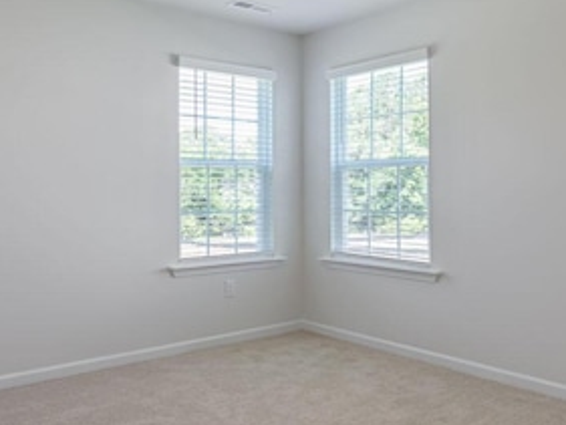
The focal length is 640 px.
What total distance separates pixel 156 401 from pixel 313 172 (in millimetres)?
2267

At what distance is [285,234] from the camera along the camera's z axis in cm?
498

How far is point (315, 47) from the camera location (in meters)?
4.91

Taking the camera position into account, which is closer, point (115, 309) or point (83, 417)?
point (83, 417)

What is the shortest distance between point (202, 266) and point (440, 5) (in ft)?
7.61

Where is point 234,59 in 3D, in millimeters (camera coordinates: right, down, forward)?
(-363, -1116, 4586)

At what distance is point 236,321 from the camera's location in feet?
15.4

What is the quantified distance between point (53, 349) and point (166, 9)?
231cm

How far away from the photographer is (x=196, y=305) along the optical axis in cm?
444

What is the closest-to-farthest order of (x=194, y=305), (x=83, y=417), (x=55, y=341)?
(x=83, y=417) → (x=55, y=341) → (x=194, y=305)

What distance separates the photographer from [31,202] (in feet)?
11.8

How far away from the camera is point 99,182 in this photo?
3.92 metres

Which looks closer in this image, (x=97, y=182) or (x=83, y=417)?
(x=83, y=417)

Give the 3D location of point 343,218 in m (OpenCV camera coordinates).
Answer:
(0.43, 0.04, 4.80)

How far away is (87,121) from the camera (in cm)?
384

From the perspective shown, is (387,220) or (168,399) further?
(387,220)

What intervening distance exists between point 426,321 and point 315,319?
1039 millimetres

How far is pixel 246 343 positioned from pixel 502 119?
7.50 ft

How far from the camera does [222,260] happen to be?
457 centimetres

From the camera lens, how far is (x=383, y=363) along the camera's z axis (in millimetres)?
4187

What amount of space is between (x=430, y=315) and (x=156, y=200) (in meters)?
1.93

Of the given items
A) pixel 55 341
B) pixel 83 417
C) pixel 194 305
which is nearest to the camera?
pixel 83 417

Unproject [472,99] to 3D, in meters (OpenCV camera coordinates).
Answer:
(1.14, -0.69, 3.98)
